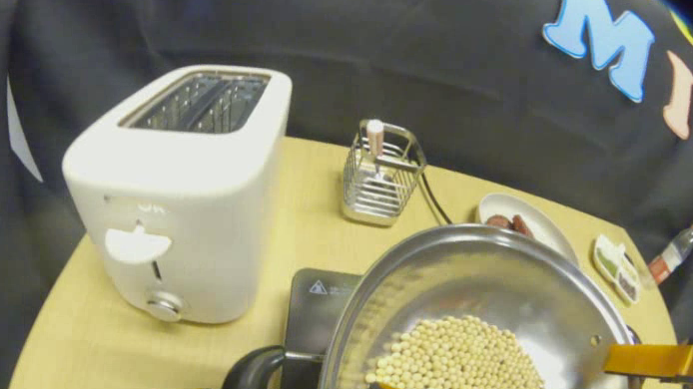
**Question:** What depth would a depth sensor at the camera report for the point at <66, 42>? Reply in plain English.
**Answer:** Estimated at 0.349 m.

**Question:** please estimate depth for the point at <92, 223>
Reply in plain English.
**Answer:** Looks like 0.142 m.

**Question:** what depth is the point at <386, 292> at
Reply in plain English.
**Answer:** It's about 0.182 m away.

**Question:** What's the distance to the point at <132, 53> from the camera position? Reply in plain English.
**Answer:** Roughly 0.408 m.

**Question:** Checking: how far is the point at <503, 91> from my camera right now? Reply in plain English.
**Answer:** 0.507 m, roughly.

